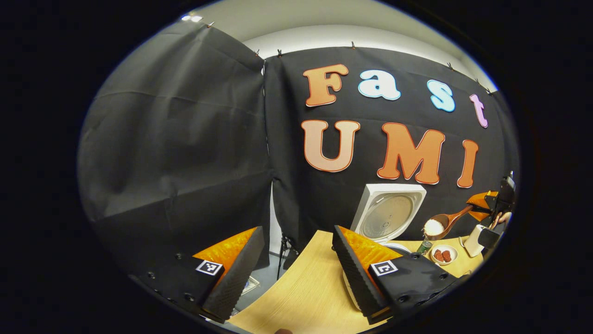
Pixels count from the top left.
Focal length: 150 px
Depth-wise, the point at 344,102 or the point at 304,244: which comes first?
The point at 344,102, I think.
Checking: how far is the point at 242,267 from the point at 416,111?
Just about 903 mm.
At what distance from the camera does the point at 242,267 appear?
It's about 82 mm away.
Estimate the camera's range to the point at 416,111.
Its depth is about 526 mm.
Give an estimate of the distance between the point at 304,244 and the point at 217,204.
Roughly 804 mm in a straight line.
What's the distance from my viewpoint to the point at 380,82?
Estimated at 580 mm.
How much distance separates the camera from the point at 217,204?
Estimated at 531 mm.
